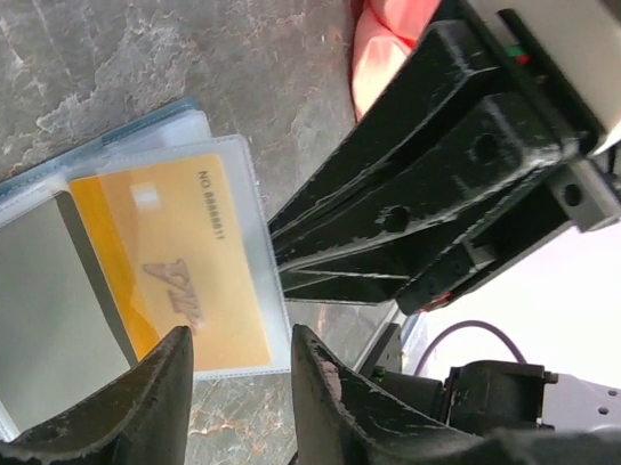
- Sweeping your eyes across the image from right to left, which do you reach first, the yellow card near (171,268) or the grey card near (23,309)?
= the yellow card
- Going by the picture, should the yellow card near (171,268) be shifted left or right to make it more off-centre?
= left
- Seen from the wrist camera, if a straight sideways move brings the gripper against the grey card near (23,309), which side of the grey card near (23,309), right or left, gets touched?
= right
